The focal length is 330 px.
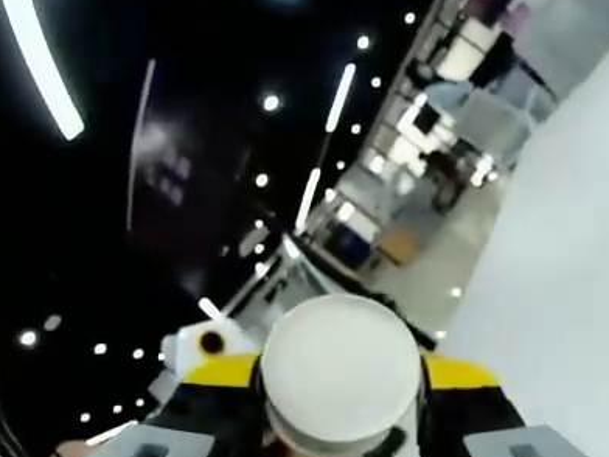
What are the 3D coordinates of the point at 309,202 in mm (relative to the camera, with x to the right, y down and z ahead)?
(98, -461, 5946)

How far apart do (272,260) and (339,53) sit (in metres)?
3.986

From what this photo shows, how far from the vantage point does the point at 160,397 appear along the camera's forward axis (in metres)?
5.665

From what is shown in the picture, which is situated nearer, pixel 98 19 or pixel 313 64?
pixel 98 19

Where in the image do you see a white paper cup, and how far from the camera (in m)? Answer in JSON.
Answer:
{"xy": [342, 375], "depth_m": 0.091}

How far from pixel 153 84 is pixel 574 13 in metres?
1.162

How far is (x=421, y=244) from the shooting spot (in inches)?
197.10

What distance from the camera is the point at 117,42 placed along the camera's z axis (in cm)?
178.4

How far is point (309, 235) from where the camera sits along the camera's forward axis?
615.4 cm

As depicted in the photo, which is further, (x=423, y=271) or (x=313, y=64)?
(x=423, y=271)

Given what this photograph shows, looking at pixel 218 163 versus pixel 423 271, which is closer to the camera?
pixel 218 163

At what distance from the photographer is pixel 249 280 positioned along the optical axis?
629.7cm

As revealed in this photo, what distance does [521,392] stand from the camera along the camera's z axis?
29.7cm

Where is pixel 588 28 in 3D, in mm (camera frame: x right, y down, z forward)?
(814, -582, 555)

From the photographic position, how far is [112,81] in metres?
1.986

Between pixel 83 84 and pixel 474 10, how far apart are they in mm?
3214

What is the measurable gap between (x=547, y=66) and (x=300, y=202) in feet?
17.217

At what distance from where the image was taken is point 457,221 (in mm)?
4530
